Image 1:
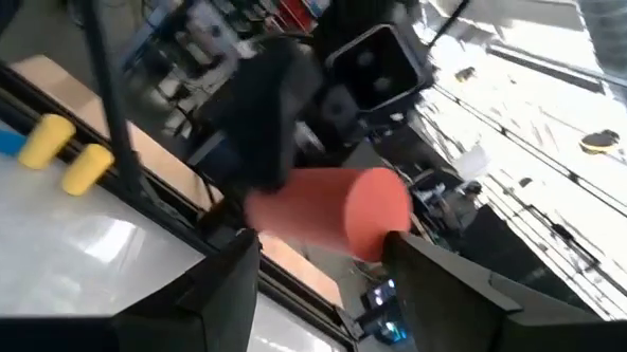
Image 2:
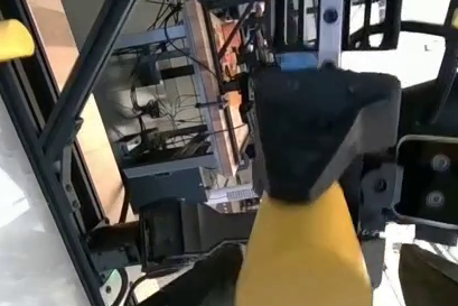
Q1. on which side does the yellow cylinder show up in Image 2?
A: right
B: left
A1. A

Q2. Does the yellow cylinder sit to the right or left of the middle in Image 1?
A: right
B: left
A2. B

